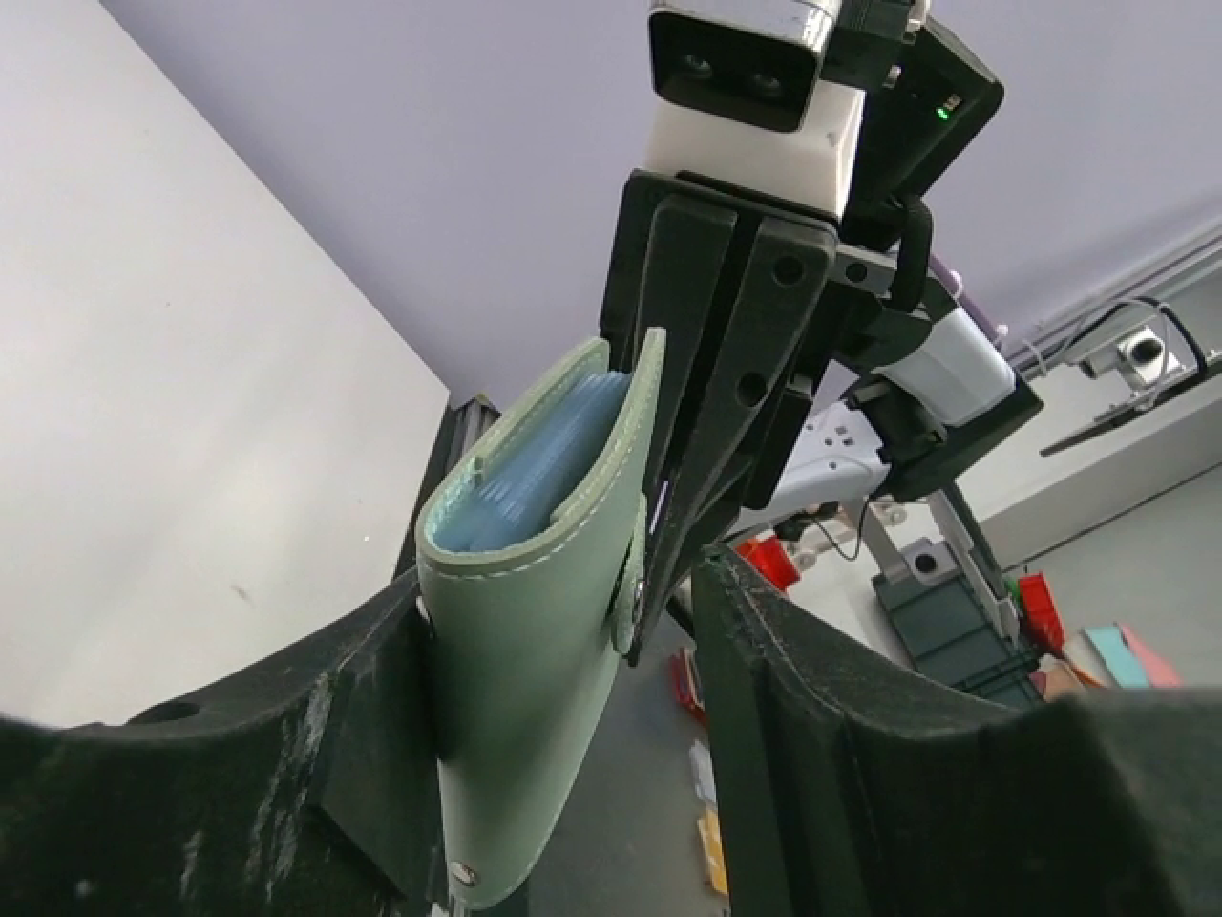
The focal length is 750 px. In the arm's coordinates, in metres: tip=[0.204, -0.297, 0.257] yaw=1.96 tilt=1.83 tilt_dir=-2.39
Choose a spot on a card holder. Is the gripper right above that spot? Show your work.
Card holder: pixel (531, 530)
Going straight down, the gripper lands: left of the image
Gap right in the image ≈ -0.023 m (measured parallel to the ground, though from here the point appears right of the landing spot)
Gap up in the image ≈ -0.030 m
Image right, in the arm's axes = (cos(yaw), sin(yaw)) = (cos(1.96), sin(1.96)) = (-0.379, 0.925)
Image up, in the arm's axes = (-sin(yaw), cos(yaw)) = (-0.925, -0.379)
Move = gap right × image right + gap up × image up = -0.023 × (-0.379, 0.925) + (-0.030) × (-0.925, -0.379) = (0.036, -0.010) m
New position = tip + move = (0.204, -0.297) + (0.036, -0.010) = (0.240, -0.307) m
Length of the move = √(0.036² + (-0.010)²) = 0.037 m
Lined up (within 0.02 m)? 0.037 ≥ 0.02, so no
